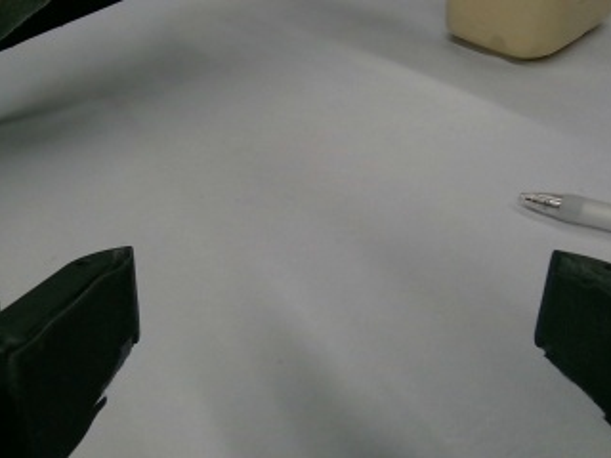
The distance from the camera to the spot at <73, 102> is 13.4in.
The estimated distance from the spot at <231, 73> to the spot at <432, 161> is 7.1in.
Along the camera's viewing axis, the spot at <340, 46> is 12.1in out.
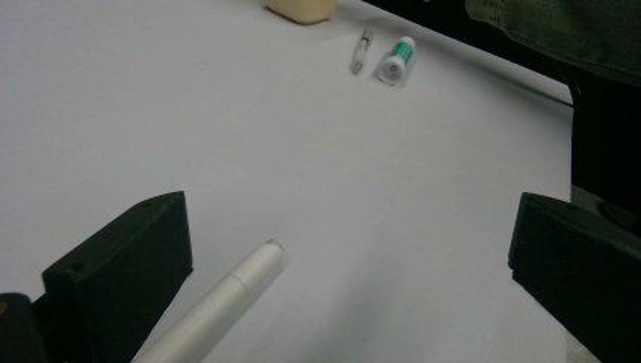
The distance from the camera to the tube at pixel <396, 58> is 13.0in.
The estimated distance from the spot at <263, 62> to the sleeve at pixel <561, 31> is 12.7in.
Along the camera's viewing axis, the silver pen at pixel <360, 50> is 15.0in out.
